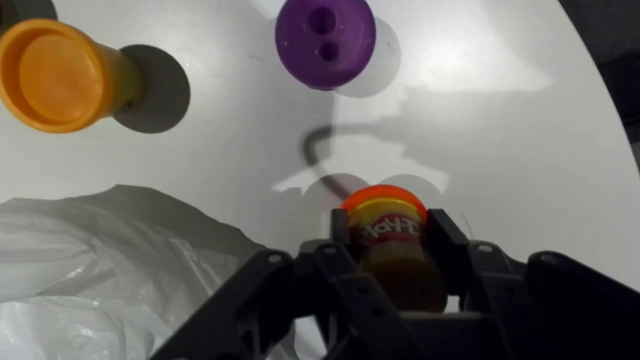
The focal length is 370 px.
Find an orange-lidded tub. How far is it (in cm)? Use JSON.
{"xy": [389, 212], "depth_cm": 16.4}
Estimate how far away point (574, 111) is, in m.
0.225
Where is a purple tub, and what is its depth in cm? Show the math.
Position in the image: (320, 67)
Opposite edges: (276, 45), (374, 45)
Span in pixels = 374 − 276 = 98 px
Actual span ≈ 4.5 cm
Distance = focal length × actual span ÷ span in pixels = 370 × 4.5 ÷ 98 = 17.0 cm
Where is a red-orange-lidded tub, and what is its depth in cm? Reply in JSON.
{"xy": [392, 240], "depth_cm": 14.5}
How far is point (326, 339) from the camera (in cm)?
11.6
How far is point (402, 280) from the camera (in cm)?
13.6
